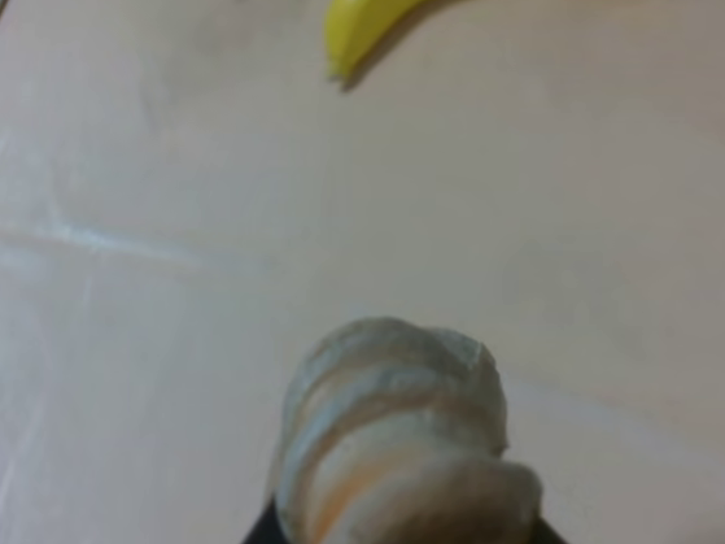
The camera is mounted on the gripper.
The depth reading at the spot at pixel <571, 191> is 33.2 centimeters.
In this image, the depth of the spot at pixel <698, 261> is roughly 29.3 centimeters.
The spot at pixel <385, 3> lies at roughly 39.0 centimeters from the camera.
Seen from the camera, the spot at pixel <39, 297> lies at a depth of 51.6 centimeters.
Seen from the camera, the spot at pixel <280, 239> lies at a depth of 41.1 centimeters.
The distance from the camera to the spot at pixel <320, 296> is 38.3 centimeters.
